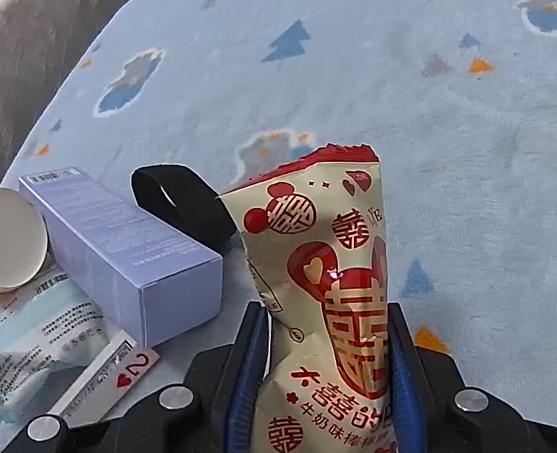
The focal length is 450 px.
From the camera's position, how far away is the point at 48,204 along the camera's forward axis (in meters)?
0.218

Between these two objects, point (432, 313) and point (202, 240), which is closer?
point (432, 313)

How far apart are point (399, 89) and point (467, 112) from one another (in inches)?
1.74

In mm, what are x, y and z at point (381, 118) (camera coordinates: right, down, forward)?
(57, -60, 237)

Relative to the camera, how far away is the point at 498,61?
23.3cm

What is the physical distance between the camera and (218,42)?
1.142 feet

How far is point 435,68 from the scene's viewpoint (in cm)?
24.7

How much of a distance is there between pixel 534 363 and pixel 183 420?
13.2cm

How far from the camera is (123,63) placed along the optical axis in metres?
0.389

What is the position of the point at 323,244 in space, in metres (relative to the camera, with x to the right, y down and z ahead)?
(0.011, 0.004, 0.106)

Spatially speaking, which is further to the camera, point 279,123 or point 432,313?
point 279,123

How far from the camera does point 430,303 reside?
17.1cm

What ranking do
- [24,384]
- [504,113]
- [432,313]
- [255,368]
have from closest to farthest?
[255,368] < [432,313] < [24,384] < [504,113]

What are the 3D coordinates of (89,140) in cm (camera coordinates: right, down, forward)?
(-15.2, -6.6, 32.8)

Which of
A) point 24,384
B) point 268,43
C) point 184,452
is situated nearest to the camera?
point 184,452

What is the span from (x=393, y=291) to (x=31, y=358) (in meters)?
0.178

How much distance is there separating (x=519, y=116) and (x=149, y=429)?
0.733ft

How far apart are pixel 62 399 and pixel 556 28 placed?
0.369 m

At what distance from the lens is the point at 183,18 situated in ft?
1.326

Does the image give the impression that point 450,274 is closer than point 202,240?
Yes

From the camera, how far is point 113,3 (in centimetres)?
98.6

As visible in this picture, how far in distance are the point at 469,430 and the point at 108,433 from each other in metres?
0.067

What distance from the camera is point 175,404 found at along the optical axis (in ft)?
0.250
